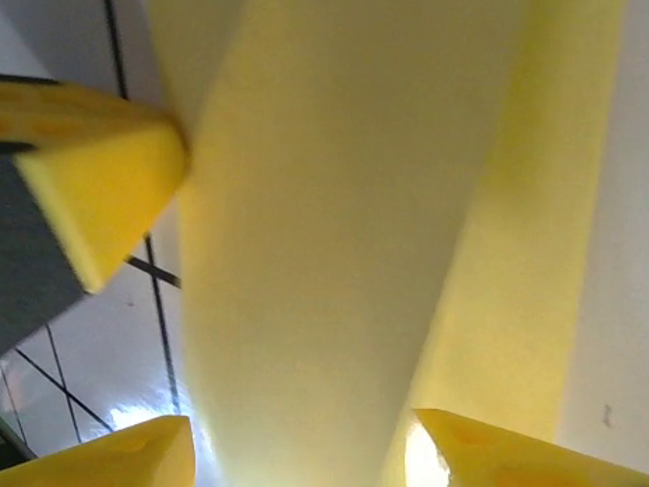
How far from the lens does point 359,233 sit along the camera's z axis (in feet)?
0.358

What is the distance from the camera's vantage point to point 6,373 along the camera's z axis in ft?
1.094

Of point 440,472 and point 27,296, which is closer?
point 440,472

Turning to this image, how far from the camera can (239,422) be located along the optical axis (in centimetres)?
16.5

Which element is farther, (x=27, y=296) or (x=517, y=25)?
(x=27, y=296)

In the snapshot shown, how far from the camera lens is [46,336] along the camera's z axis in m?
0.256

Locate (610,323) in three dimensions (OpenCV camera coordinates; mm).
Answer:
(42, 12, 84)

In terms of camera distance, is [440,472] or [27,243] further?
[27,243]

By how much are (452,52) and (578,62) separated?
0.018 meters

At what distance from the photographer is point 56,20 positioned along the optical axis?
152 millimetres

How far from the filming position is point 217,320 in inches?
6.03

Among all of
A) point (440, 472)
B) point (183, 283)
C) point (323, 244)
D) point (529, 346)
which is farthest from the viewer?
point (183, 283)

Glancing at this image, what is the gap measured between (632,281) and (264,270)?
0.078 m

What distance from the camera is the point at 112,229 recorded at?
117 mm

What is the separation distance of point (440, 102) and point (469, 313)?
0.037m

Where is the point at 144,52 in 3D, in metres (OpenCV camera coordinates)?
(-0.044, -0.047, 0.132)

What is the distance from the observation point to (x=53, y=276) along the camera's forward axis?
0.370 feet

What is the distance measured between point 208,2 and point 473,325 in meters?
0.083

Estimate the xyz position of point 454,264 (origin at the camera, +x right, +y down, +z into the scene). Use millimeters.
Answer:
(22, 4, 98)

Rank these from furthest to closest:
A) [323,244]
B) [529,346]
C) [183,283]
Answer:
[183,283] > [323,244] > [529,346]

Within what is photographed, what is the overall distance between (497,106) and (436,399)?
0.059m

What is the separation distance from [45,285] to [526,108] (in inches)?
3.87

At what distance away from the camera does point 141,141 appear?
0.120 m
